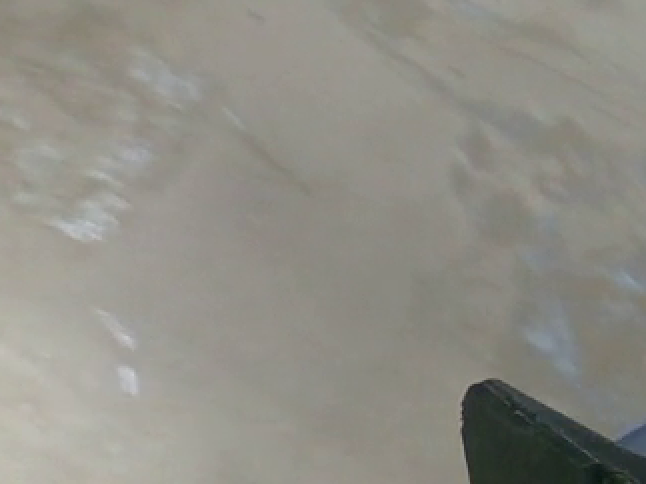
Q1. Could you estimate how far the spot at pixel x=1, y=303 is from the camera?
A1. 0.289 meters.

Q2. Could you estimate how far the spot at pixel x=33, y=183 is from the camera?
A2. 0.301 meters.

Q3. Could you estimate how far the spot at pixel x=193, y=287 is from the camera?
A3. 0.292 meters.

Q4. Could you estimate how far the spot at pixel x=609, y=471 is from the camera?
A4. 0.103 meters.

